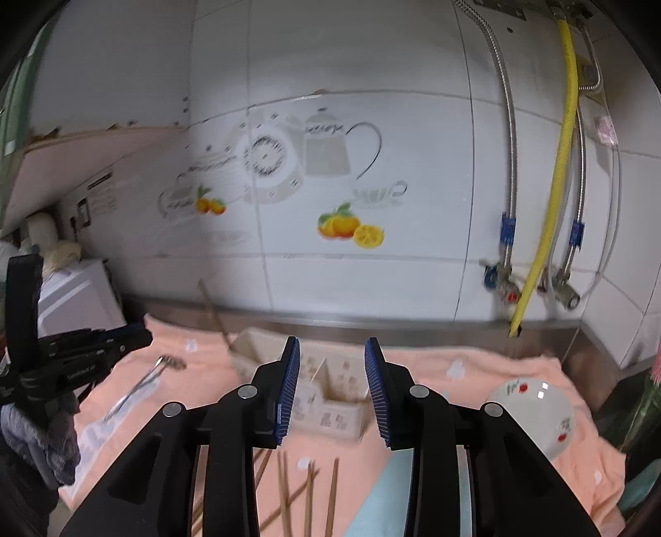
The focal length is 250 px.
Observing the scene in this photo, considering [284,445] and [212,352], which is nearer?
[284,445]

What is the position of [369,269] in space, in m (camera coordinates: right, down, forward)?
(0.061, -0.019, 0.394)

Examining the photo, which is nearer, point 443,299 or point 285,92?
point 285,92

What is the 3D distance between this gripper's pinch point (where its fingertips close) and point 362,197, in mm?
271

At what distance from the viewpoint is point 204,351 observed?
492mm

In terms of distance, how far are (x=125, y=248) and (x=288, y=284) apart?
46.3 centimetres

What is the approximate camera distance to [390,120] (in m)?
0.290

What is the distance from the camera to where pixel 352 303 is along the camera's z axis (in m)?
0.428

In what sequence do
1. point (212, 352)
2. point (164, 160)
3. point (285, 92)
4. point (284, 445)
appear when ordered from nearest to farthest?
point (285, 92), point (284, 445), point (164, 160), point (212, 352)

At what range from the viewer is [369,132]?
0.994 ft

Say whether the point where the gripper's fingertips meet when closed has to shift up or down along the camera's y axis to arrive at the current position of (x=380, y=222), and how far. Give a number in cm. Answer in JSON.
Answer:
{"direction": "up", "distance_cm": 12.1}

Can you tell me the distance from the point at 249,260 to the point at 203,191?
0.498 feet

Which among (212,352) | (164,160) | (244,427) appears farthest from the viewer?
(212,352)

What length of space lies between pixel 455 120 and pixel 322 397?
40.3cm

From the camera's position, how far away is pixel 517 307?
35.5cm

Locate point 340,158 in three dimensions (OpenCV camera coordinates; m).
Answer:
(0.015, -0.172, 0.328)

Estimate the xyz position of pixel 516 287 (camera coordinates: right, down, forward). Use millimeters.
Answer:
(257, 9, 282)

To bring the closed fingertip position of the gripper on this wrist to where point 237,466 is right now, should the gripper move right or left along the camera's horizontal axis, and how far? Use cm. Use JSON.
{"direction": "left", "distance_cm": 2.3}

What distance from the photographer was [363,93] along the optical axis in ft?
0.910

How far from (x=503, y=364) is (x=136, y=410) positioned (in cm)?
68.9

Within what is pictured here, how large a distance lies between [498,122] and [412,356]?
40.0 centimetres

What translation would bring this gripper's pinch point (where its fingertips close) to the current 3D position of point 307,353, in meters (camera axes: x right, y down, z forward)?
(-0.032, 0.065, 0.215)

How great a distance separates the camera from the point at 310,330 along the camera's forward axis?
1.436ft

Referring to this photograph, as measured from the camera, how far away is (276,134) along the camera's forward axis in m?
0.326

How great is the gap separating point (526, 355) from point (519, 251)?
0.208 meters

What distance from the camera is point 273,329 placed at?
17.82 inches

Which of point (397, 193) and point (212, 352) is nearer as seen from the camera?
point (397, 193)
